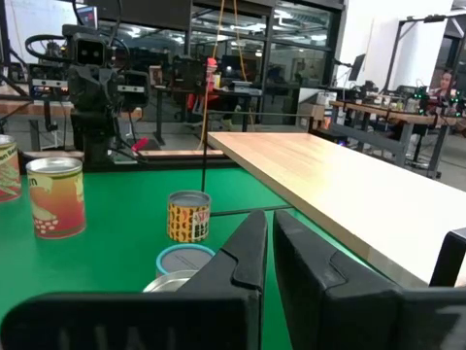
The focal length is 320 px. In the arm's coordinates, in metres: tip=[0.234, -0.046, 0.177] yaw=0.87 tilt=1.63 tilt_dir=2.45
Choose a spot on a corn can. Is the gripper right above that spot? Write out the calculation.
Corn can: pixel (54, 173)
Going straight down, the gripper lands: below the picture
Offset right in the picture ≈ -0.249 m
Offset up in the picture ≈ 0.291 m
Picture right, in the arm's axes = (cos(yaw), sin(yaw)) = (cos(0.87), sin(0.87)) = (0.645, 0.764)
Picture up, in the arm's axes = (-sin(yaw), cos(yaw)) = (-0.764, 0.645)
Move = offset right * picture right + offset up * picture up = -0.249 * (0.645, 0.764) + 0.291 * (-0.764, 0.645) = (-0.383, -0.003) m
New position = tip + move = (0.234, -0.046) + (-0.383, -0.003) = (-0.149, -0.049) m
Length of the move = sqrt((-0.383)^2 + (-0.003)^2) = 0.383 m
Lined up (within 0.02 m)? 0.383 >= 0.02, so no
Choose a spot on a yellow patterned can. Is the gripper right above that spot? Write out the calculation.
Yellow patterned can: pixel (187, 202)
Going straight down, the gripper lands: below the picture
Offset right in the picture ≈ -0.080 m
Offset up in the picture ≈ 0.335 m
Picture right, in the arm's axes = (cos(yaw), sin(yaw)) = (cos(0.87), sin(0.87)) = (0.645, 0.764)
Picture up, in the arm's axes = (-sin(yaw), cos(yaw)) = (-0.764, 0.645)
Move = offset right * picture right + offset up * picture up = -0.080 * (0.645, 0.764) + 0.335 * (-0.764, 0.645) = (-0.308, 0.155) m
New position = tip + move = (0.234, -0.046) + (-0.308, 0.155) = (-0.074, 0.109) m
Length of the move = sqrt((-0.308)^2 + 0.155^2) = 0.345 m
Lined up (within 0.02 m)? 0.345 >= 0.02, so no
